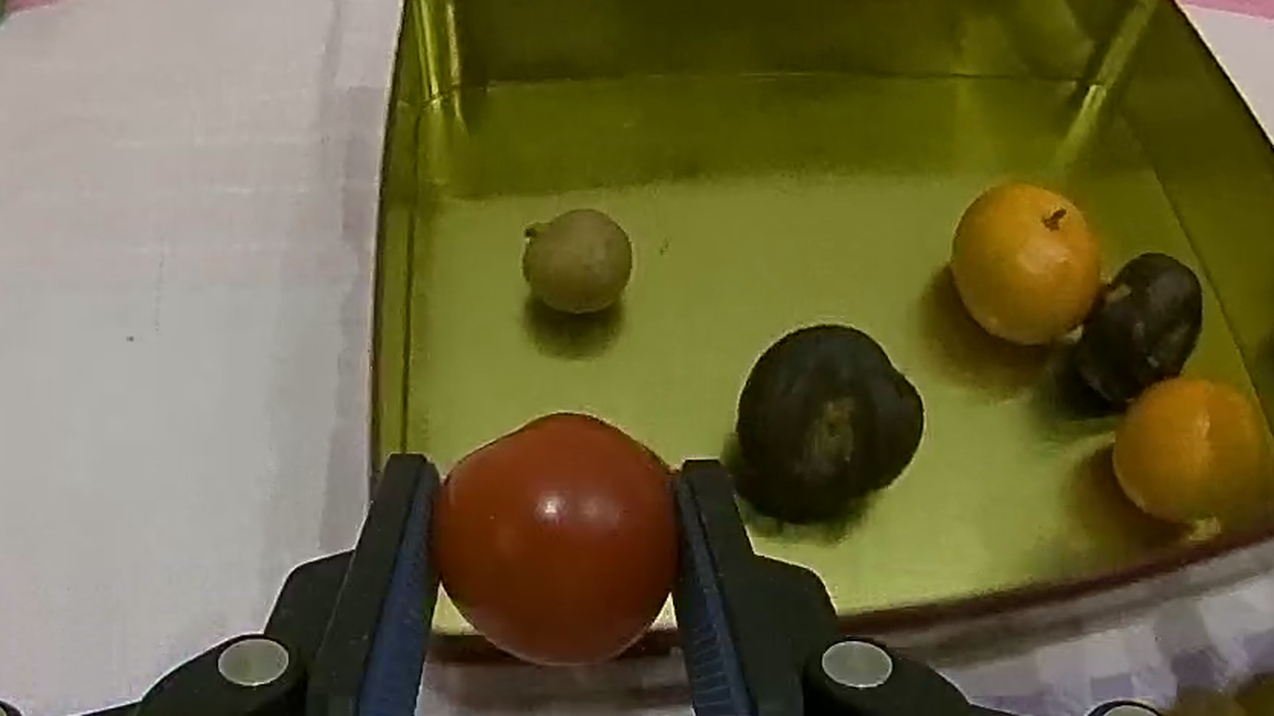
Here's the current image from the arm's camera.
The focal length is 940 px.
Question: If the small red tomato seen at [557, 532] is ranked as less distant from the camera than the orange seen at [1023, 249], is that ranking wrong or correct?
Answer: correct

Question: Pushing a blind up over this picture from the bottom, which disappears first: the orange seen at [1023, 249] or the small red tomato seen at [557, 532]?
Answer: the small red tomato

Question: In a frame centered on the small red tomato seen at [557, 532] with image x pointing right, is the x coordinate of the orange seen at [1023, 249] positive or negative?
Answer: positive

Question: To blur out the orange seen at [1023, 249] for privacy, which half of the image should I blur, right or left?
Answer: right

Question: If paint floods the photo upward from the bottom, does the small red tomato seen at [557, 532] stay clear of it longer than the orange seen at [1023, 249]?
Answer: no

